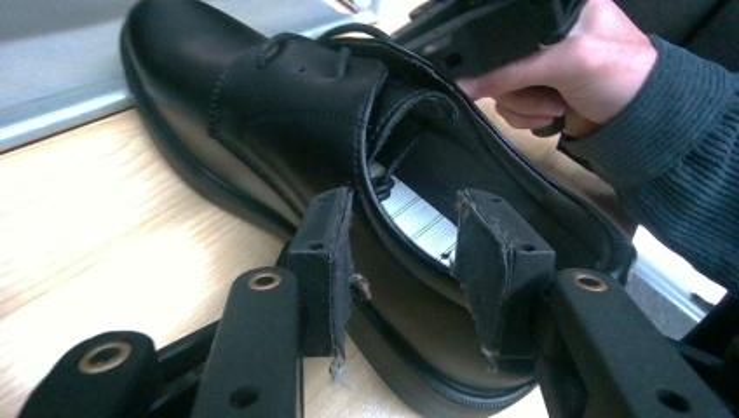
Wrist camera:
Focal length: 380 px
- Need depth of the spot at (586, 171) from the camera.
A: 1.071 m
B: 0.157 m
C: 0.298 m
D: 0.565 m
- C
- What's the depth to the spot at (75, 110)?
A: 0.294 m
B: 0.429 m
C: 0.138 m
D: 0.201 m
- D
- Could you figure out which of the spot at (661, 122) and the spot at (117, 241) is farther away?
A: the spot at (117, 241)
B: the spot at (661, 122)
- B
